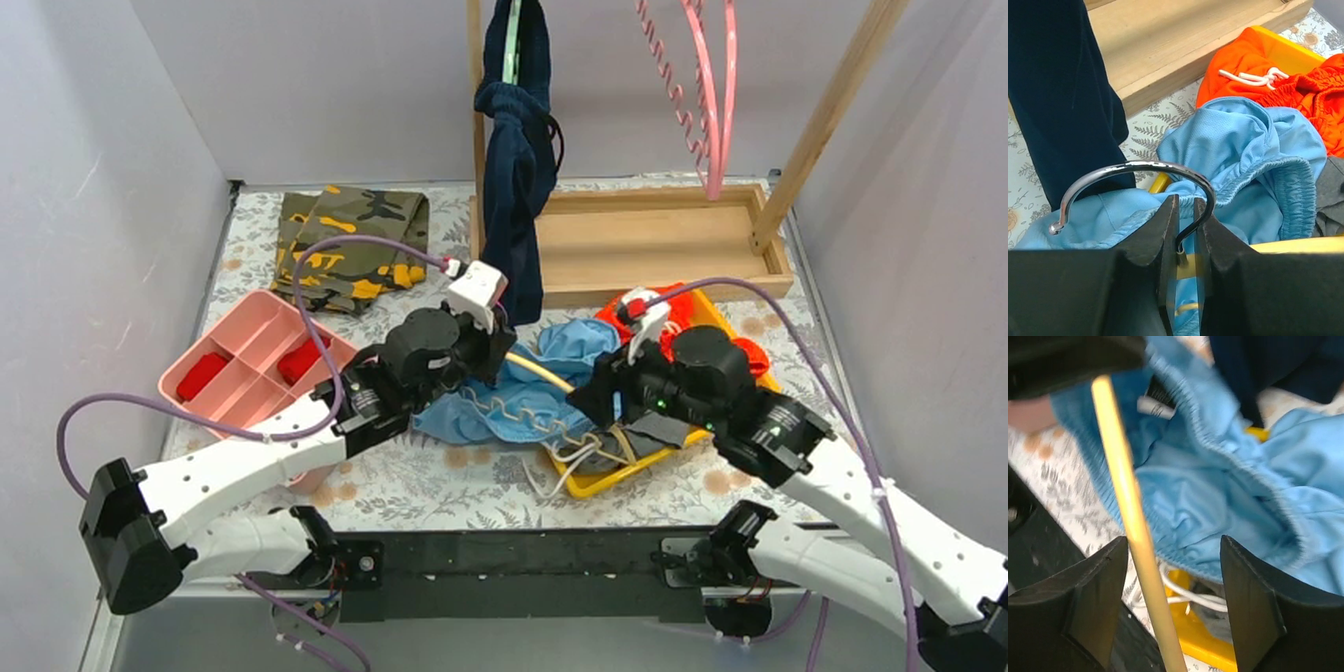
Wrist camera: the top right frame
(1) So which is further, the spot at (1320, 189) or the spot at (1038, 282)? Answer in a sentence.
Solution: I'd go with the spot at (1320, 189).
(2) At what distance from the camera does the spot at (1256, 159) appear? In cm, please. Tell me briefly.
Solution: 28.3 centimeters, roughly.
(3) Is the camera closer to the spot at (1326, 126) than to the spot at (1015, 313)? (Y/N)
Solution: N
(4) What depth would a depth sensor at the camera report for the spot at (1103, 103)? In cm, please. Answer in a sentence.
Solution: It's roughly 16.4 centimeters from the lens.
